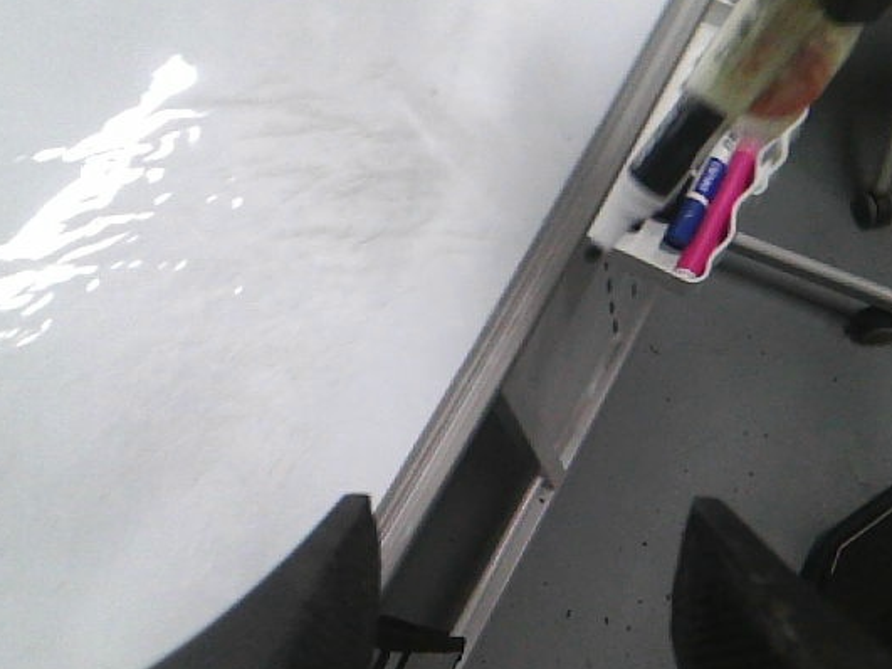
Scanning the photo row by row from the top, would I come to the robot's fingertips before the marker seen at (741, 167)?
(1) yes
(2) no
(2) no
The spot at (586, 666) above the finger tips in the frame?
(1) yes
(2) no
(2) no
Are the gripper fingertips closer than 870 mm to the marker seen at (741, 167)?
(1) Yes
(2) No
(1) Yes
